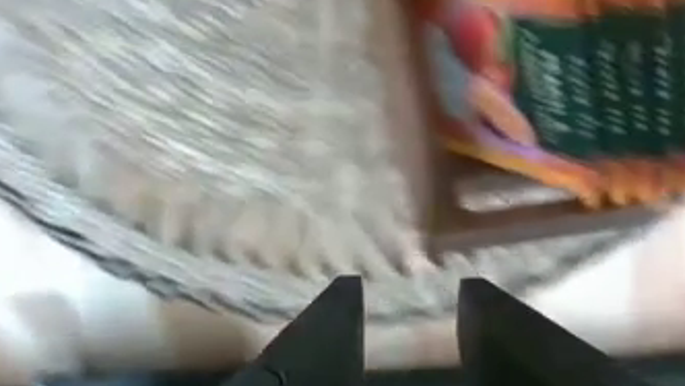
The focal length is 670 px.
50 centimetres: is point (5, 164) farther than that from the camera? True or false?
false
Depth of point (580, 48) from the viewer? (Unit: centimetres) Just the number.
17.6
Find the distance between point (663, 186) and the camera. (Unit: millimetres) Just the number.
186
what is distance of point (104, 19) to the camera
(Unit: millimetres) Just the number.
254
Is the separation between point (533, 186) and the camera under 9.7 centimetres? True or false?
false
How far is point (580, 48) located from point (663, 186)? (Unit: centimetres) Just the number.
4.6
